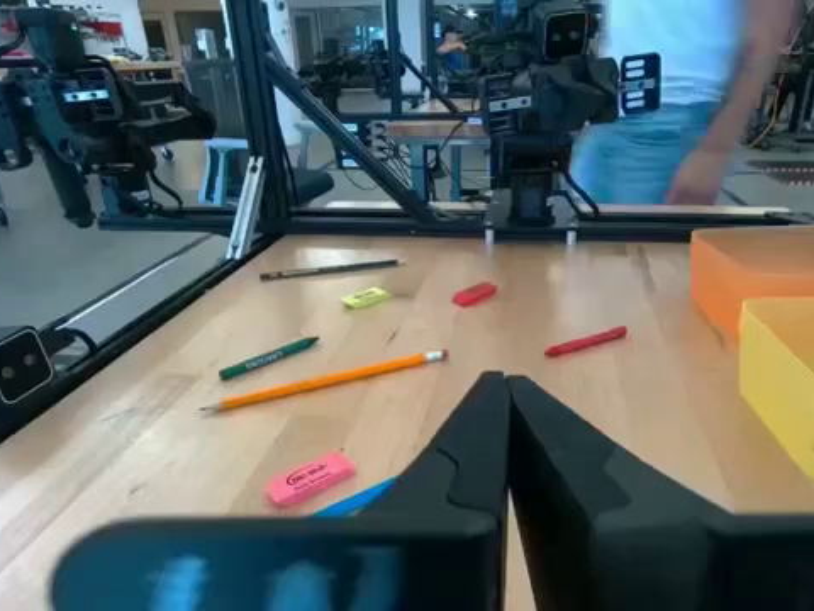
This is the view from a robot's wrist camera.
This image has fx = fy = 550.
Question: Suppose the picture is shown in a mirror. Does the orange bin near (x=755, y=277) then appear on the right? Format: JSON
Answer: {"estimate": "no"}

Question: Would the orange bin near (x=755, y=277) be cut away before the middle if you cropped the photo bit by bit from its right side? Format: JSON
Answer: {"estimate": "yes"}

